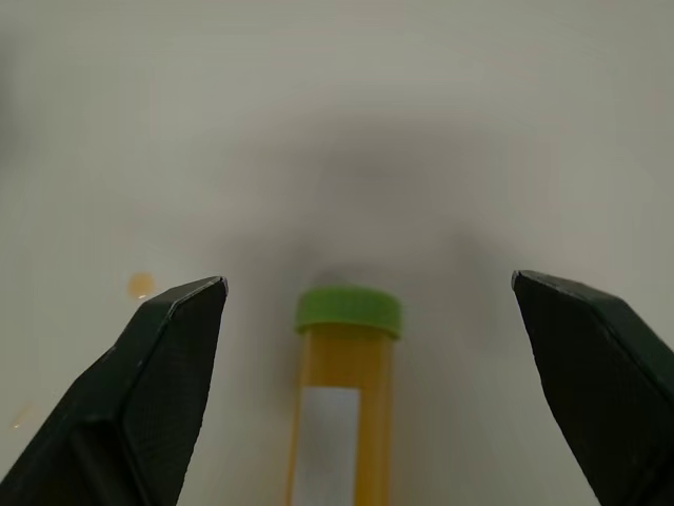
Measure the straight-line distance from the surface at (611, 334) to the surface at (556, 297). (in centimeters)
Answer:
1.6
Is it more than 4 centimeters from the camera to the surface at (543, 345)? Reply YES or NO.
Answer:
YES.
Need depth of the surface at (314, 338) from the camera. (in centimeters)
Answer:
12.4
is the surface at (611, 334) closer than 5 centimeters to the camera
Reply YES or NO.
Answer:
NO.
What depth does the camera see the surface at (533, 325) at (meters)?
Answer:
0.092
